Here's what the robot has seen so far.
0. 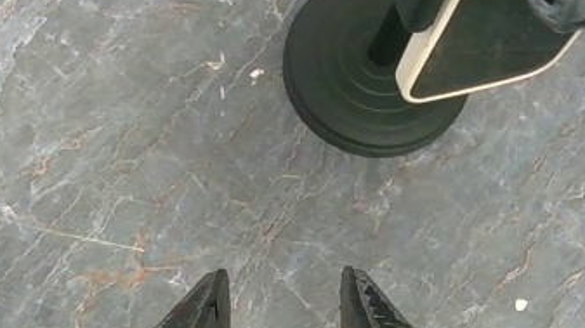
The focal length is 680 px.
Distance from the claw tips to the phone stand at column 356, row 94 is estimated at 9.8 inches.
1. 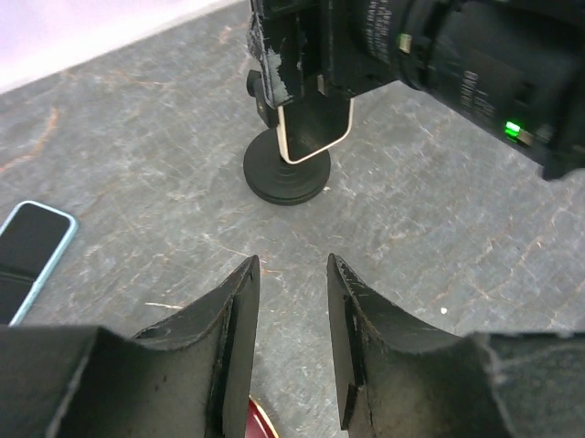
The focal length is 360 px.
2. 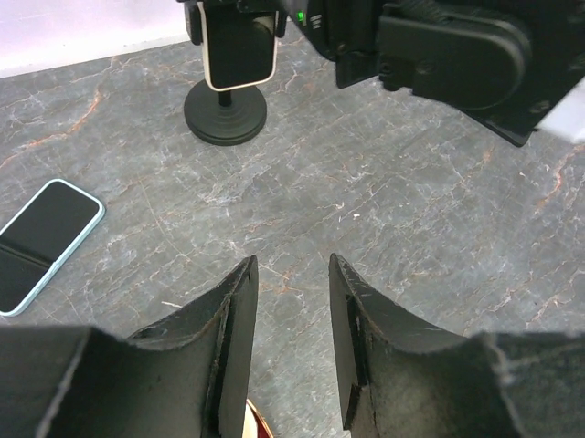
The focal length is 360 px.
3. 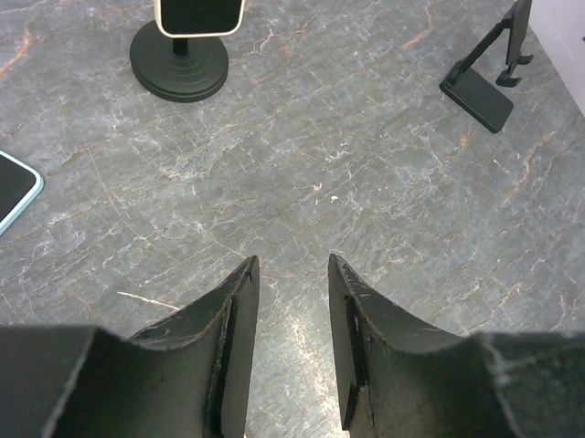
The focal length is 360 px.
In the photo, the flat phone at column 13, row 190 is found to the left of the gripper.
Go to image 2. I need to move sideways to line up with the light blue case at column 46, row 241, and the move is 11.0 inches left.
